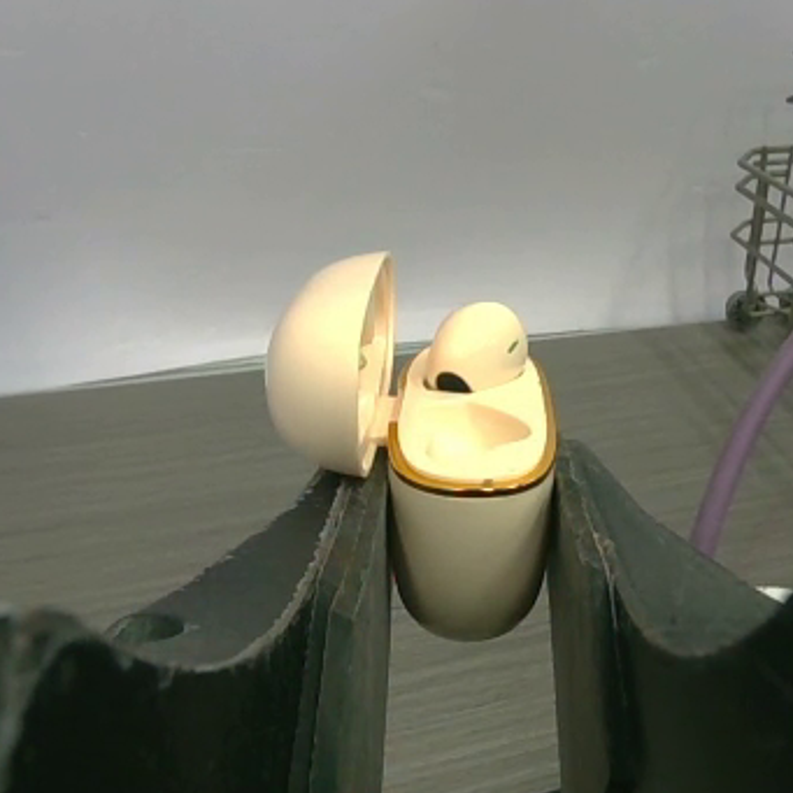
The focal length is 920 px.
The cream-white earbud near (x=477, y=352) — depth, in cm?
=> 13.7 centimetres
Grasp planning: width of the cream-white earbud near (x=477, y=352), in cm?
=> 1.5 centimetres
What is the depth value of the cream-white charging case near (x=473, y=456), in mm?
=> 118 millimetres
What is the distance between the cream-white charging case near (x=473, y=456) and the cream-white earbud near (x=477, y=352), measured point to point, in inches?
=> 0.9 inches
